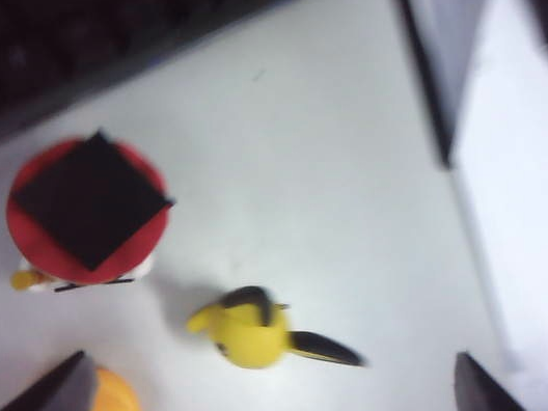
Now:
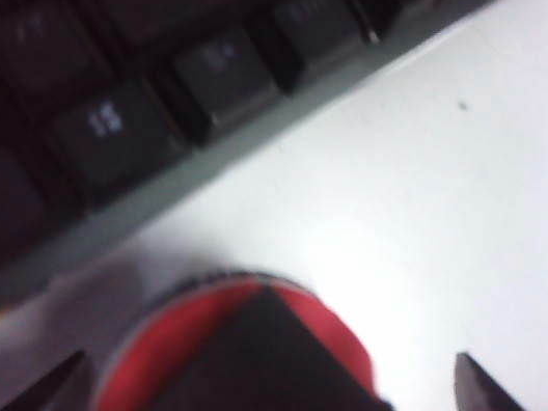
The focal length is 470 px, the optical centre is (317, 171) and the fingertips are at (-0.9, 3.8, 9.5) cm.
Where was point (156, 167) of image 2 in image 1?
[46, 84]
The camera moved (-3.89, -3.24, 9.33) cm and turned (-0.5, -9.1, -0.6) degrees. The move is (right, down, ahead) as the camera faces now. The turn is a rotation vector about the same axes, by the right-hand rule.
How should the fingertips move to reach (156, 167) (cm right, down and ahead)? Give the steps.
Match in image 1: (46, 84)
Lens distortion: small
Corrected for the turn = (46, 84) rotated by (0.5, 9.1, 0.6) degrees = (138, 84)
Parallax in y = 84 - 167 = -83 px
Pixels from centre = 84 - 171 = -87 px
Depth = (focal length · move down - pixels from centre · move ahead) / parallax = (470 · (-3.24) - (-87) · 9.33) / (-83) = (-1522.8 - (-811.71)) / (-83) = -711.09 / (-83) = 8.6 cm
Right of the camera = (x - centre x) · depth / focal length = (156 - 317) · 8.6 / 470 = -2.9 cm
Down from the camera = (y - centre y) · depth / focal length = (167 - 171) · 8.6 / 470 = -0.1 cm
From the fingertips = (right, down, depth) - fingertips = (-2.9, -0.1, 8.6) - (-0.9, 3.8, 9.5) = (-2.0, -3.9, -0.9) cm
Between the fingers? no
